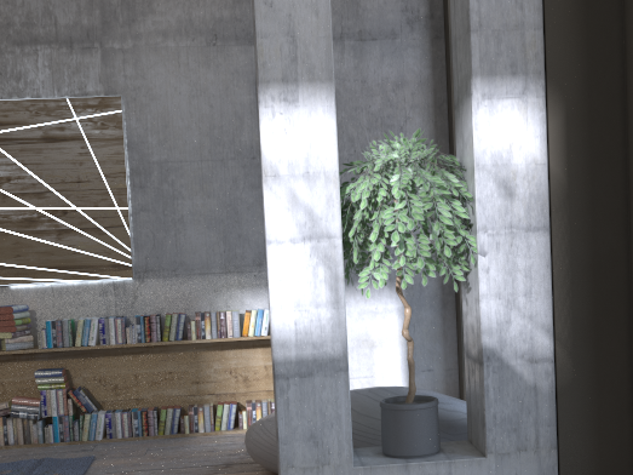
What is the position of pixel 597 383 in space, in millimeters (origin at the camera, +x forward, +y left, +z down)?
(5809, -1564, 812)

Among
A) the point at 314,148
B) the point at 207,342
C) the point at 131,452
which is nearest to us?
the point at 314,148

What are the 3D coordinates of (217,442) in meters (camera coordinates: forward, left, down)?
(8.45, 0.79, 1.64)

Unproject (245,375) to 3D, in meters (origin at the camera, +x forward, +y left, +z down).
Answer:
(9.08, 0.61, 1.18)

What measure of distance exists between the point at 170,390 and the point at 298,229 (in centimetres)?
378

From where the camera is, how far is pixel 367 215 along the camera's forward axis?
19.5ft

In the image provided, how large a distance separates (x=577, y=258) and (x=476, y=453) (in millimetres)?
1231

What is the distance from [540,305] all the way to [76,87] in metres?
4.80

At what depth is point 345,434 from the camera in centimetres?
573

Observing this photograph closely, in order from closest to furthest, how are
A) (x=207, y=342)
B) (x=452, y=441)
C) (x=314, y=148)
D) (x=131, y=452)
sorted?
(x=314, y=148) < (x=452, y=441) < (x=131, y=452) < (x=207, y=342)

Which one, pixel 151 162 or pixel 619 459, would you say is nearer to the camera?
pixel 619 459

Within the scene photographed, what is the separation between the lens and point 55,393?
28.6 ft

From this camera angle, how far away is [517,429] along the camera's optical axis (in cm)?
579

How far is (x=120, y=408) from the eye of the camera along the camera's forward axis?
355 inches

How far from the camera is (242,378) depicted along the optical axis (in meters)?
9.08

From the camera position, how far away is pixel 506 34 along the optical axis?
227 inches

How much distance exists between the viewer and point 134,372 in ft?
29.6

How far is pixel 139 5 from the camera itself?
901 cm

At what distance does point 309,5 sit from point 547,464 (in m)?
2.81

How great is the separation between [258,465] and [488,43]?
3.48 meters

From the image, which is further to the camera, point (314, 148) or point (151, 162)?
point (151, 162)

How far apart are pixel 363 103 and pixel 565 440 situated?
13.6 ft
